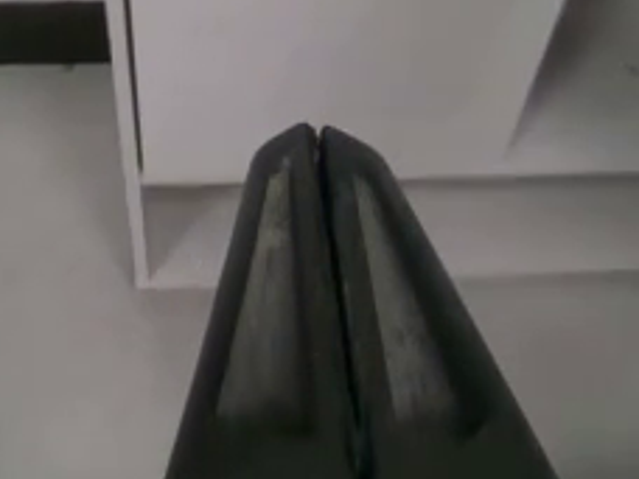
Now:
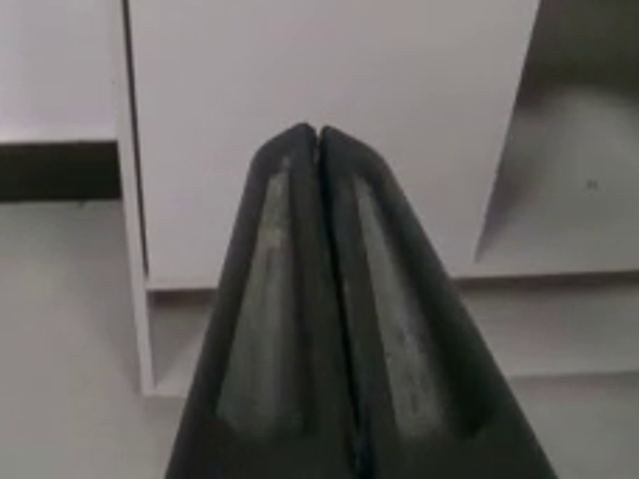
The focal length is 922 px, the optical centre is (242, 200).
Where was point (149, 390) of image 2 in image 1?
[144, 283]
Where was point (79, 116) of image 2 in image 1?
out of view
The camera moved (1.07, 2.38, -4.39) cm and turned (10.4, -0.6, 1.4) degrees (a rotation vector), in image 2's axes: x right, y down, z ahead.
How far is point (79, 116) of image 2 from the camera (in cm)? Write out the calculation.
In image 1: out of view, so can't triangulate
Depth by eye ≈ 61.8 cm
